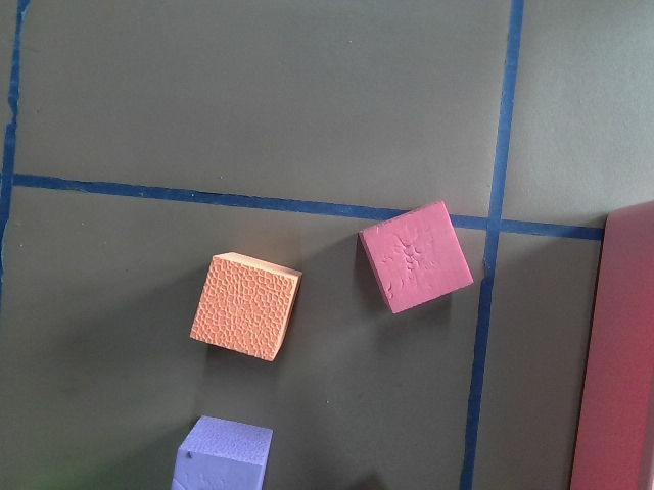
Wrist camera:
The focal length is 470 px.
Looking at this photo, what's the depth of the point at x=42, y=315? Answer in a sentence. The z-distance from the camera to the point at x=42, y=315 is 0.387 m.
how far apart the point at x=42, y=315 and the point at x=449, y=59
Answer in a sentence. From the point at x=42, y=315 to the point at x=449, y=59 it is 0.392 m.
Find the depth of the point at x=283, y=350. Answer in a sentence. Measured from the camera, the point at x=283, y=350 is 0.385 m away.
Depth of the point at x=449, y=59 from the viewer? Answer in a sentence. From the lens, the point at x=449, y=59 is about 0.379 m away.
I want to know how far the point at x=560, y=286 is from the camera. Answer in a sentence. The distance between the lens and the point at x=560, y=286 is 0.381 m.
